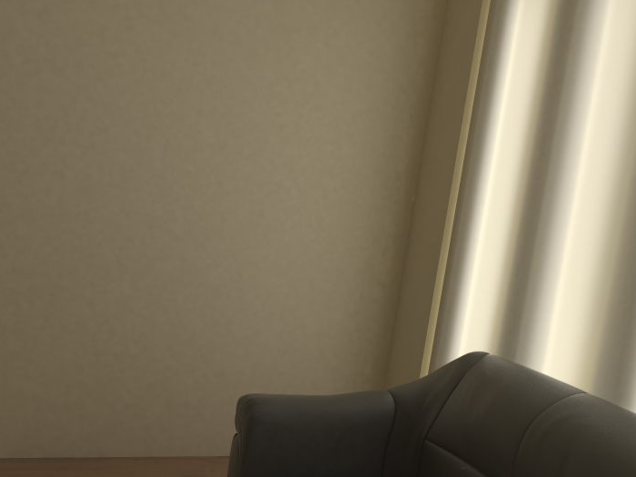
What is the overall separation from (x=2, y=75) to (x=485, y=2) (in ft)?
6.81

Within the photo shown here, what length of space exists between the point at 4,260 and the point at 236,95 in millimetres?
1190

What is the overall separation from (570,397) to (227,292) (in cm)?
184

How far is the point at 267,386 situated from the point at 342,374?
380 millimetres

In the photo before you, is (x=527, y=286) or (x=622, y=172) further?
(x=527, y=286)

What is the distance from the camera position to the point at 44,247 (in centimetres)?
345

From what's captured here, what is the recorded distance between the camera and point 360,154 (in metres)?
3.86

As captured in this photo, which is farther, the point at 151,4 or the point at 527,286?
the point at 151,4

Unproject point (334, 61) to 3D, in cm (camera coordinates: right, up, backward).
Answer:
(8, 83, -374)

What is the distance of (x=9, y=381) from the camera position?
349cm

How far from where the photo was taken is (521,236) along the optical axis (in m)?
3.08

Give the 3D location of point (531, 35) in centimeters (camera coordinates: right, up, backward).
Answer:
(85, 81, -315)

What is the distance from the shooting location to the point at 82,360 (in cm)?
358

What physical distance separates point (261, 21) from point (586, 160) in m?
1.62

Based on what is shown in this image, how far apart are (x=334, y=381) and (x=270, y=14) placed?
5.84 ft

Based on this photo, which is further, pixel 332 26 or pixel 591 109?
pixel 332 26

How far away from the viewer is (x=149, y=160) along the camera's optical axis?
139 inches

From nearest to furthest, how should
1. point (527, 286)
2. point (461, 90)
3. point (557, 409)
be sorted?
point (557, 409) → point (527, 286) → point (461, 90)

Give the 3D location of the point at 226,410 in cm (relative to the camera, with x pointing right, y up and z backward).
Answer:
(-43, -80, -384)

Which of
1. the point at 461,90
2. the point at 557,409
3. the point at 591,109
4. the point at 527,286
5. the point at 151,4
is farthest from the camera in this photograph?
the point at 461,90

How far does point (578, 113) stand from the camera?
111 inches

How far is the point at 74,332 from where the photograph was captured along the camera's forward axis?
3550 millimetres

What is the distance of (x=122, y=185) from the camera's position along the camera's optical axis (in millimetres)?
3516
